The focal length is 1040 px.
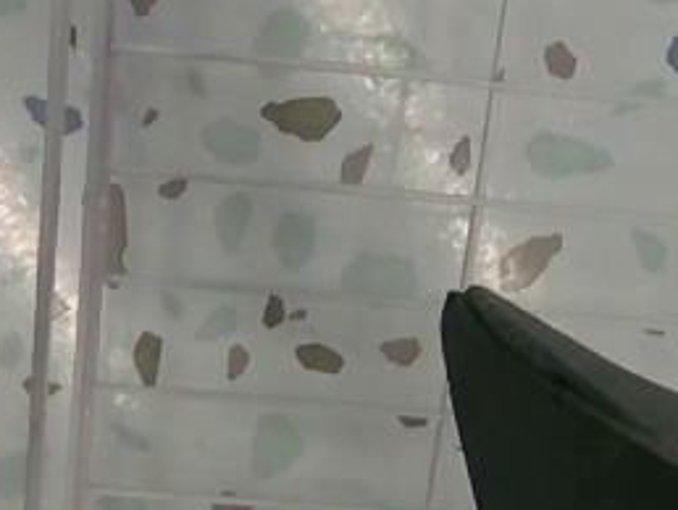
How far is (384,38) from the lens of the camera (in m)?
0.269

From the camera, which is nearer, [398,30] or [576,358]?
[576,358]

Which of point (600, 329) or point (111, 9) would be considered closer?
point (111, 9)

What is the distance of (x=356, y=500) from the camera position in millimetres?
308

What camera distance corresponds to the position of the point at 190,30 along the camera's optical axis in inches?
10.27

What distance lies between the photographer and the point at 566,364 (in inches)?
4.50

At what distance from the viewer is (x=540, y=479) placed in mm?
113

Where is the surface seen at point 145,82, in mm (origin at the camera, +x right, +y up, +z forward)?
(-50, 45, 263)

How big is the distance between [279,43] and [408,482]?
0.132 meters

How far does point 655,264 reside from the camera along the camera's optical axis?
299 millimetres

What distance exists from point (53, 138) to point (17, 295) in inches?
1.78

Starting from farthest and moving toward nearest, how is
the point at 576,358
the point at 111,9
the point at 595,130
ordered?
1. the point at 595,130
2. the point at 111,9
3. the point at 576,358

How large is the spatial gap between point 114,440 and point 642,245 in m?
0.156

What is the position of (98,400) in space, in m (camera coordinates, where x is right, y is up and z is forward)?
(-0.068, -0.041, 0.287)

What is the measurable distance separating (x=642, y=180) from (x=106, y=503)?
17.4 cm

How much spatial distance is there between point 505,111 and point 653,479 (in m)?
0.202

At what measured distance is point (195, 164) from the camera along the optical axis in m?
0.272

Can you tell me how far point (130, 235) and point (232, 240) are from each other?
0.091 ft

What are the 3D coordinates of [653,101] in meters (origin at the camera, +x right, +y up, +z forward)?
(0.082, 0.041, 0.285)

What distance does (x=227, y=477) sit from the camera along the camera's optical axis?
300mm

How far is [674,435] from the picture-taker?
9.6cm

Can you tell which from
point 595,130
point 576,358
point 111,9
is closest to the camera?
point 576,358
